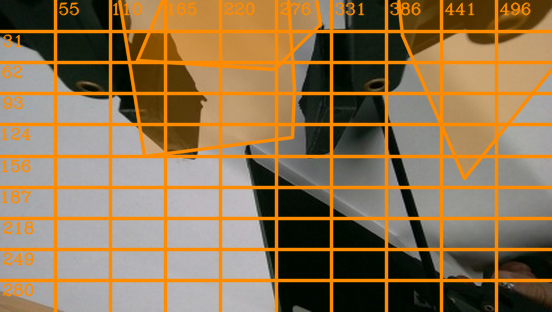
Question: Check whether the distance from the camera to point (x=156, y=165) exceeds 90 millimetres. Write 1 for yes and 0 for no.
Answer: 1

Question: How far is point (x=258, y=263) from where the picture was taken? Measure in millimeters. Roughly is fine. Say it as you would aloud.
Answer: two hundred sixty-three millimetres

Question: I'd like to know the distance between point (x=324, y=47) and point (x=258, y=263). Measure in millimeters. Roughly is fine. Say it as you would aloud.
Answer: two hundred thirty-one millimetres

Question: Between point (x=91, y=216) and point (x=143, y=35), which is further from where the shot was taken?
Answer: point (x=91, y=216)

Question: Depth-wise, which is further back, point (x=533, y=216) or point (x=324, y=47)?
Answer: point (x=533, y=216)

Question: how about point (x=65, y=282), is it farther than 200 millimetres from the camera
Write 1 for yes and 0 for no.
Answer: 1

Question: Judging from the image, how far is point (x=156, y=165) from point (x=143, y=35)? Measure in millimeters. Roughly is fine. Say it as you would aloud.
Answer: one hundred forty-three millimetres

